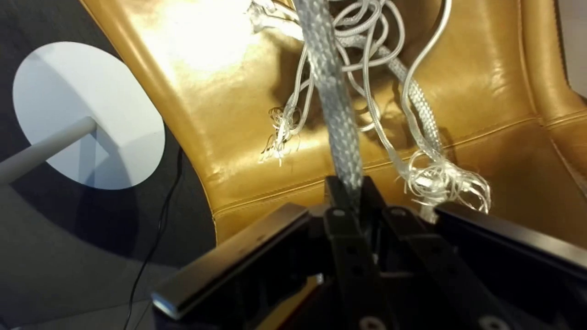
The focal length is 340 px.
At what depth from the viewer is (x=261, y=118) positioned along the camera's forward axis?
43.4cm

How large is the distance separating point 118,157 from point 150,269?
0.59 metres

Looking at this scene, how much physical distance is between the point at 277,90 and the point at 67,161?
1.31 metres

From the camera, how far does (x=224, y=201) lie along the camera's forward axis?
1.517 ft

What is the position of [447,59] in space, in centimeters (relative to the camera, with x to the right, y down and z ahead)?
(17.3, -11.8, 37.5)

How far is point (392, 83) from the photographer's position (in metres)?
0.39

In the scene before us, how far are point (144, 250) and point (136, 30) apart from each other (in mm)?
1384

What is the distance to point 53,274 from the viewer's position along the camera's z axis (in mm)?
1694

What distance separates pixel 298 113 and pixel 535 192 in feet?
0.85

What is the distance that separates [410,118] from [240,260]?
32.0 centimetres

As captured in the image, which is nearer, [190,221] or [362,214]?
[362,214]

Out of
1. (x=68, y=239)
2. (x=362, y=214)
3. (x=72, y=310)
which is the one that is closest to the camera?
(x=362, y=214)

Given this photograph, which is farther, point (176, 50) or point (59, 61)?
point (59, 61)

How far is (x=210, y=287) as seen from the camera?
3.43 inches

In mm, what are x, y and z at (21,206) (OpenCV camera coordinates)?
(-1217, 186, 1511)

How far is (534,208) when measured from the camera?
30.2 cm

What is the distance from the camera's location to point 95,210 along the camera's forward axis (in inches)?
58.27

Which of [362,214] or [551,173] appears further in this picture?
[551,173]

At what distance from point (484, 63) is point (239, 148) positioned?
12.11 inches

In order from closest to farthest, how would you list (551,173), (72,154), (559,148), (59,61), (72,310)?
(551,173) → (559,148) → (59,61) → (72,154) → (72,310)

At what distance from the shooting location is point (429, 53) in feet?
1.23

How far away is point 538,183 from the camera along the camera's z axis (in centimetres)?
31.7

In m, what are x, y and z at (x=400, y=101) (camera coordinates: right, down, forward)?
(0.127, -0.076, 0.399)
